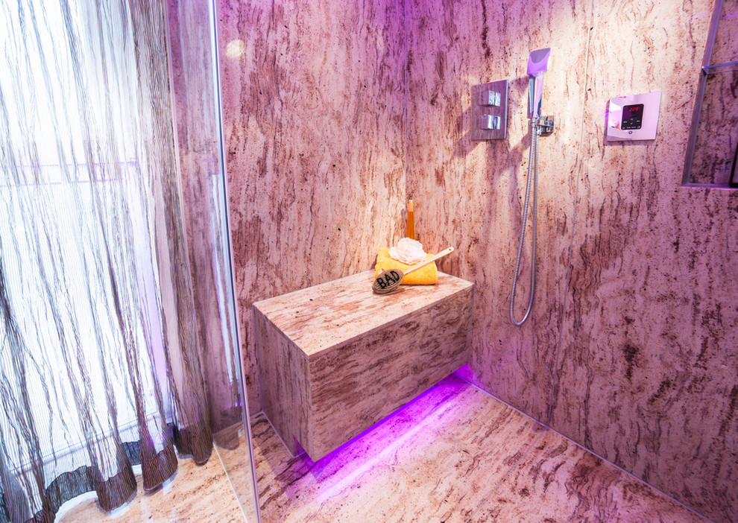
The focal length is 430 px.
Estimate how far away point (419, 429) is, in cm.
164.5
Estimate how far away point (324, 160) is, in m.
1.667
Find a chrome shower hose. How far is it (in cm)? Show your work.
Pixel: (525, 221)
Opposite edges: (519, 325), (537, 118)
Span in pixels = √((537 - 519)² + (325 - 118)²) = 208 px
Real span ≈ 70.4 cm
Distance = focal length × real span / span in pixels = 430 × 70.4 / 208 = 145.5 cm
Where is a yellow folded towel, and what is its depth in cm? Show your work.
Pixel: (413, 276)
Opposite edges: (376, 260), (437, 279)
Span in pixels = √((437 - 376)² + (279 - 260)²) = 64 px
Real span ≈ 25.6 cm
Distance = focal length × real span / span in pixels = 430 × 25.6 / 64 = 172.0 cm
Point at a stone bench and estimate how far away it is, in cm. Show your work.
Pixel: (354, 354)
Opposite edges: (262, 395), (470, 303)
Span in pixels = √((470 - 262)² + (395 - 303)²) = 227 px
Real span ≈ 79.1 cm
Distance = focal length × real span / span in pixels = 430 × 79.1 / 227 = 149.8 cm
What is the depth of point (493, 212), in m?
1.632
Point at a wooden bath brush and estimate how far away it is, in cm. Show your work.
Pixel: (397, 275)
Opposite edges: (371, 289), (452, 248)
Span in pixels = √((452 - 371)² + (289 - 248)²) = 91 px
Real span ≈ 35.1 cm
Distance = focal length × real span / span in pixels = 430 × 35.1 / 91 = 165.9 cm
